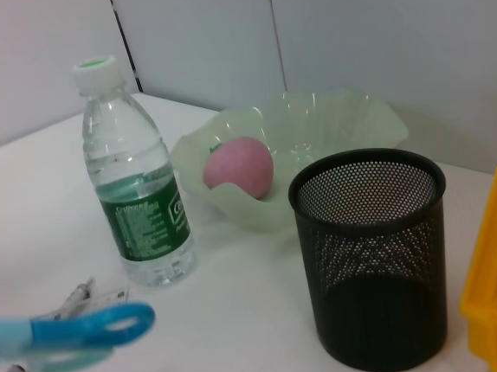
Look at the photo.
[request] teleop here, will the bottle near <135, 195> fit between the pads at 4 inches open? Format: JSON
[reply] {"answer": true}
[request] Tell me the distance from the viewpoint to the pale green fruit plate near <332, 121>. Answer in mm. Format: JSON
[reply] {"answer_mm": 540}
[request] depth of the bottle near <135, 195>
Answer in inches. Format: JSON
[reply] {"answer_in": 14.8}
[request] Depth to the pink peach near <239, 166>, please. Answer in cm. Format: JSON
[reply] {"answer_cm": 46.5}
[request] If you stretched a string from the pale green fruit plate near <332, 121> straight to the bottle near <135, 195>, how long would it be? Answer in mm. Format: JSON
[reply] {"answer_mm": 247}
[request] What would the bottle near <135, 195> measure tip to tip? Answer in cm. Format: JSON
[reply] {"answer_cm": 17.8}
